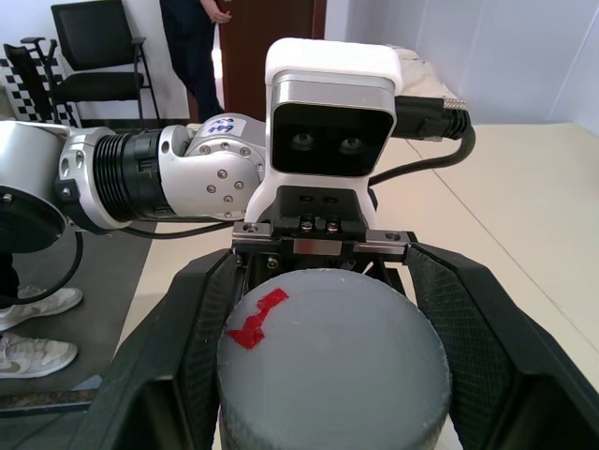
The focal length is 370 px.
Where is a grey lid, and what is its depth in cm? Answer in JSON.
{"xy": [346, 370], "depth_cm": 6.9}
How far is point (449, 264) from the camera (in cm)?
8.1
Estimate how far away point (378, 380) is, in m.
0.068
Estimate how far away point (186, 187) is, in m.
0.215
